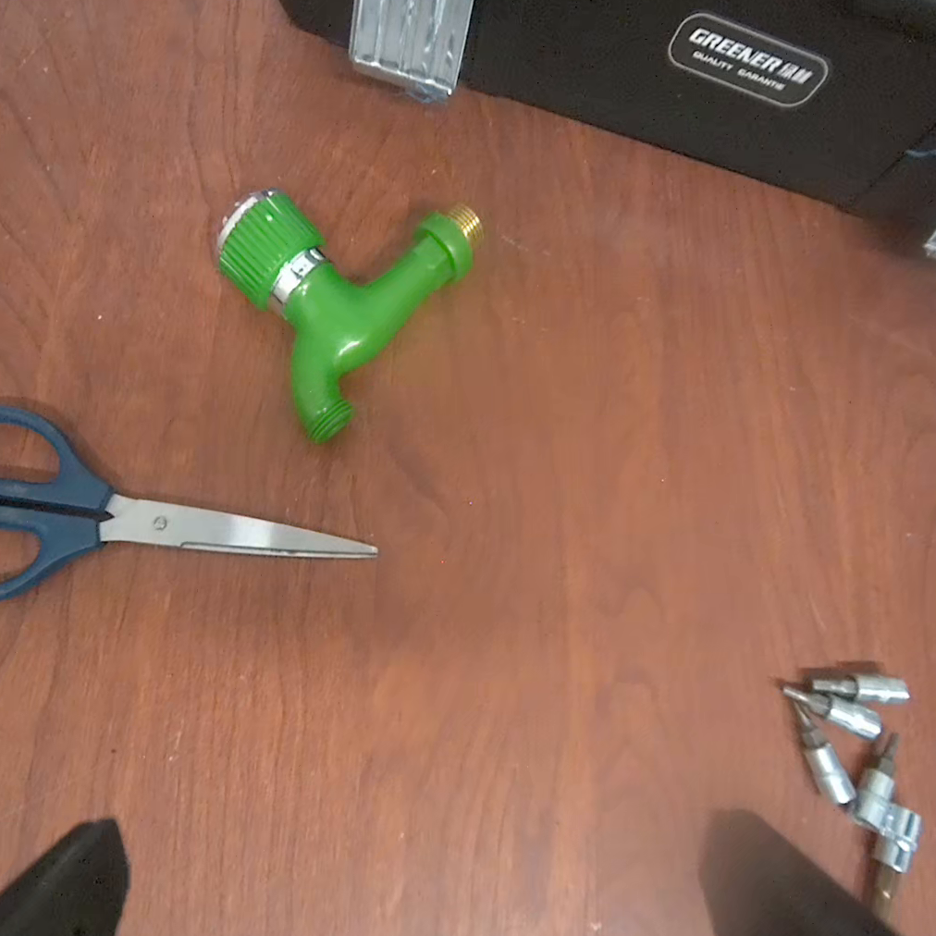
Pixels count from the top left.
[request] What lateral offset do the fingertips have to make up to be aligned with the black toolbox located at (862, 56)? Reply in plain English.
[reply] From here, 6.4 inches right.
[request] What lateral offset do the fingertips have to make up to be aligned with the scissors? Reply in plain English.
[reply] From here, 5.0 inches left.
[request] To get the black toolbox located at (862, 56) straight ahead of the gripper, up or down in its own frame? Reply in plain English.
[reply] It's up in the gripper's frame.
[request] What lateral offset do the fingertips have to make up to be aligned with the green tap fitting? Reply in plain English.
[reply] From here, 1.1 inches left.
